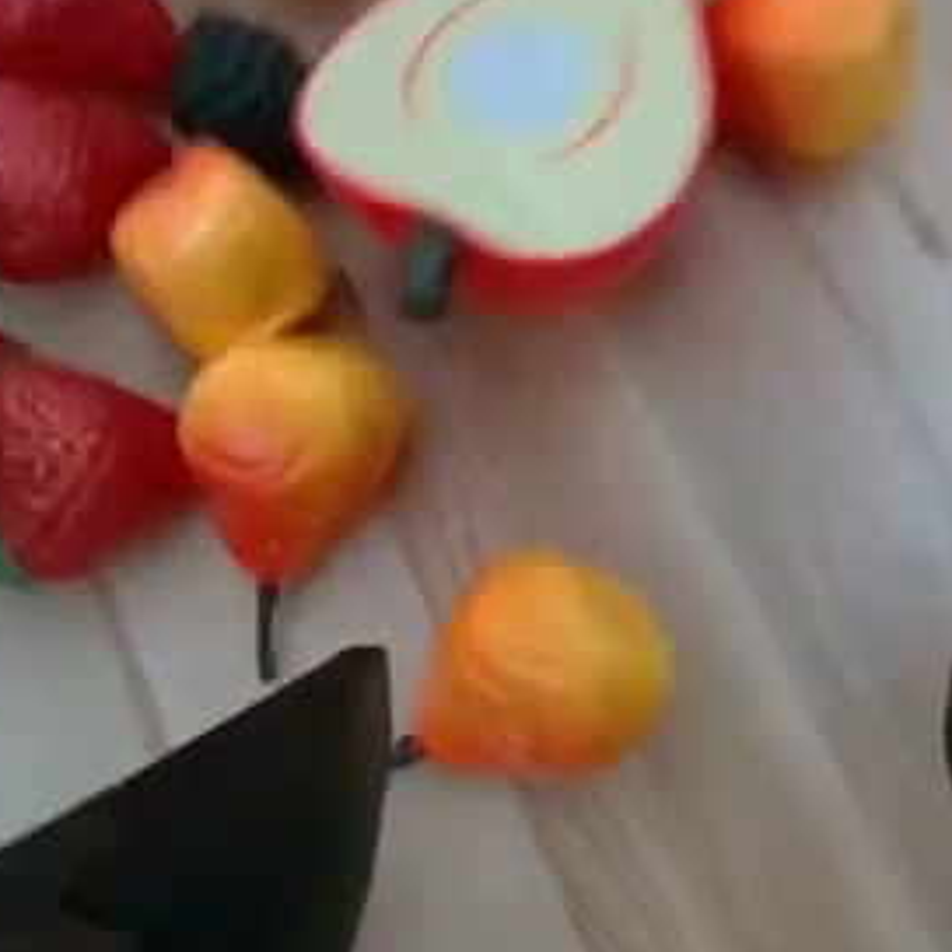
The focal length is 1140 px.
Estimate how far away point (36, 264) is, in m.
0.172
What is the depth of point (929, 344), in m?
0.170
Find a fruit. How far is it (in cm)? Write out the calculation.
Position in the image: (817, 19)
Edge pixels: (712, 42), (915, 42)
Apparent size = 915 - 712 = 203 px
Physical size ≈ 2.8 cm
Depth = focal length · physical size / apparent size = 1140 · 2.8 / 203 = 15.7 cm
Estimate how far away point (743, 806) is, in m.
0.160
